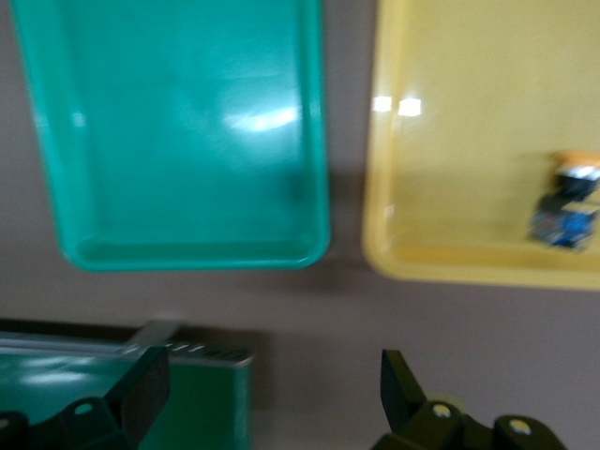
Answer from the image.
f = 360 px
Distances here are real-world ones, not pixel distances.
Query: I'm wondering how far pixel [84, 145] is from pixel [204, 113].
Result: 0.122 meters
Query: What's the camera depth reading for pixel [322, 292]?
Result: 0.354 meters
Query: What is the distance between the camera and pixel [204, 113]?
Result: 0.325 meters
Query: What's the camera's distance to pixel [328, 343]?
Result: 0.366 meters
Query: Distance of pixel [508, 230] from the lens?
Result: 0.325 meters
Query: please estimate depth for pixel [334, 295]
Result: 0.354 meters
